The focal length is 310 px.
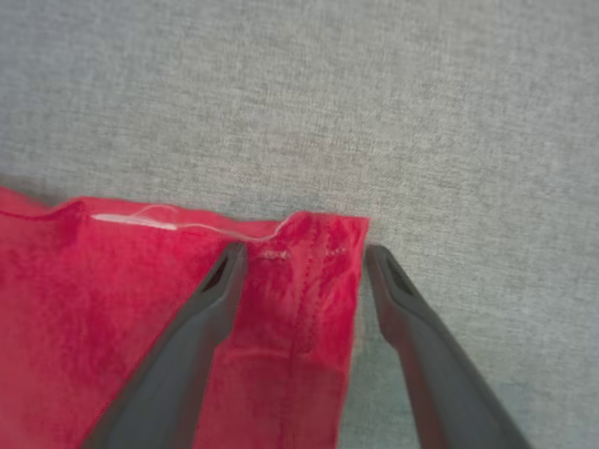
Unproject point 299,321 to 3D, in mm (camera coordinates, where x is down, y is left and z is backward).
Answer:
(31, 0, -97)

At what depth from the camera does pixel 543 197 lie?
0.353 ft

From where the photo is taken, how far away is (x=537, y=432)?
107mm

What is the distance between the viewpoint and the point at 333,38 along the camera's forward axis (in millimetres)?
106

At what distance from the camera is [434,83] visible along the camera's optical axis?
10.7cm

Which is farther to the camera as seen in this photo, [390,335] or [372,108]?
[372,108]

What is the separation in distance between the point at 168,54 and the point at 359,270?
9.7cm

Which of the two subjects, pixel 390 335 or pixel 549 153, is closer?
pixel 390 335

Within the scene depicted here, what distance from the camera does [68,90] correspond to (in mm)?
100

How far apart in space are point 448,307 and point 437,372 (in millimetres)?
46

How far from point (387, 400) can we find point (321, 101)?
0.343 feet

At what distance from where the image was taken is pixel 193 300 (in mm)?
77

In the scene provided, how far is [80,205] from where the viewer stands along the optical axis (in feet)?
0.313

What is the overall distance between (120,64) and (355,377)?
0.133 metres

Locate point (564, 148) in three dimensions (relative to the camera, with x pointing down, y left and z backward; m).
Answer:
(-0.027, -0.096, -0.109)

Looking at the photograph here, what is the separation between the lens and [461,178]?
10.6 cm

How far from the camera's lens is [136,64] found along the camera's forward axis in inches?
3.99

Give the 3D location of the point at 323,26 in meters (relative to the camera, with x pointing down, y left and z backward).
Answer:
(-0.069, -0.008, -0.106)

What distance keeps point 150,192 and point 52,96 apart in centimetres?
4.8

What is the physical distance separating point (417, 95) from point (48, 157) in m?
0.128
